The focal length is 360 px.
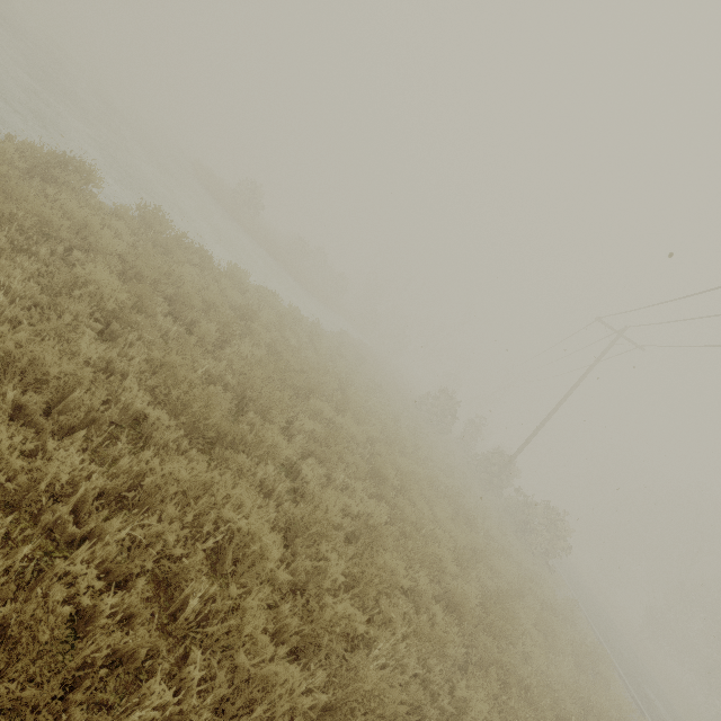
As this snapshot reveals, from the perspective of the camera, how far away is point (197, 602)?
2.80 meters

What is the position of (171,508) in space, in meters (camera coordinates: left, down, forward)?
(1.68, 1.32, 3.21)

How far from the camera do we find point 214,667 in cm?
270

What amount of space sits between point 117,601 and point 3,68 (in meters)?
14.9

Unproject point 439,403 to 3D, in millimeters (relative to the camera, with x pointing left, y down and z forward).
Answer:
(-4926, 2690, 22359)

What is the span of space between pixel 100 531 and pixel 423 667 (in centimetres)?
440

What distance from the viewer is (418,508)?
26.8ft

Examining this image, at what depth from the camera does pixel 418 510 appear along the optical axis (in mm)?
8359

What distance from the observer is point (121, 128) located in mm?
16891

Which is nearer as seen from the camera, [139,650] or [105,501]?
[139,650]

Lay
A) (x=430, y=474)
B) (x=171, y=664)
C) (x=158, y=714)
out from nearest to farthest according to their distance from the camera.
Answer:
(x=158, y=714)
(x=171, y=664)
(x=430, y=474)

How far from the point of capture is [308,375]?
31.7 feet

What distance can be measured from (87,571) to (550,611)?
1286cm

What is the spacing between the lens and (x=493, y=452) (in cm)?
2142

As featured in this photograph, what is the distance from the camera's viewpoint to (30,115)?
29.9 ft

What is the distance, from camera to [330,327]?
24094 mm

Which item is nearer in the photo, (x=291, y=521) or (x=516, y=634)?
(x=291, y=521)

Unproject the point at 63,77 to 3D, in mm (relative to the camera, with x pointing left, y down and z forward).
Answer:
(12454, -11887, 15125)

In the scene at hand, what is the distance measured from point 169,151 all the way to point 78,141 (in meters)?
16.4

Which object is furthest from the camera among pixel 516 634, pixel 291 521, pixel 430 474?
pixel 430 474
